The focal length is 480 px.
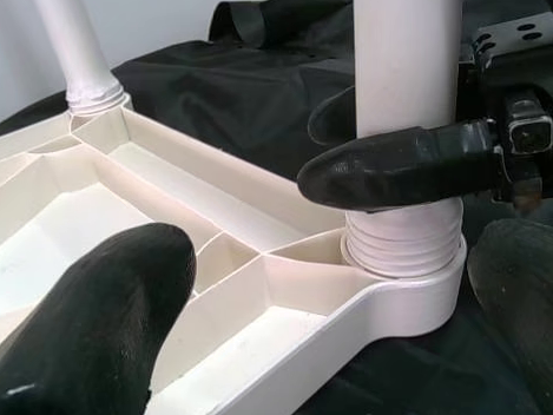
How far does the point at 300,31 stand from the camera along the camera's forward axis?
0.641 meters

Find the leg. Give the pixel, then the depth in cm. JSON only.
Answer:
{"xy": [407, 90], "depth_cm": 16.0}

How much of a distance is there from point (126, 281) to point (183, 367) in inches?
5.72

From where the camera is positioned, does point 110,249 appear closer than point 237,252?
Yes

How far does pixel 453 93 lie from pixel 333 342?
0.330 ft

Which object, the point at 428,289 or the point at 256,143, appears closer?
the point at 428,289

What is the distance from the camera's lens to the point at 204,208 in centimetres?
30.6

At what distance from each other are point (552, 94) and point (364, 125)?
62 mm

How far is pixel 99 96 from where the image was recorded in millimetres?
423

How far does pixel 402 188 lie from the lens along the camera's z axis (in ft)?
0.495

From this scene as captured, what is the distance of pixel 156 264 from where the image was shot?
8.3 cm

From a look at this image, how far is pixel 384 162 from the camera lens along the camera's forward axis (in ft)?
0.493

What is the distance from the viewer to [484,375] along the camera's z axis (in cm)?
17.8

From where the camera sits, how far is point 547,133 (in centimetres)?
13.7

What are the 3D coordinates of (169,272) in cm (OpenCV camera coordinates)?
(-1.9, 1.2, 8.7)

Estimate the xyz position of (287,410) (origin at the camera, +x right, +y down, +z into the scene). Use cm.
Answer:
(0.4, 7.5, 17.4)

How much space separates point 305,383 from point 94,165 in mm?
267

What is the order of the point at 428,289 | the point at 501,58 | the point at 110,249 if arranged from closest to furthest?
the point at 110,249, the point at 501,58, the point at 428,289
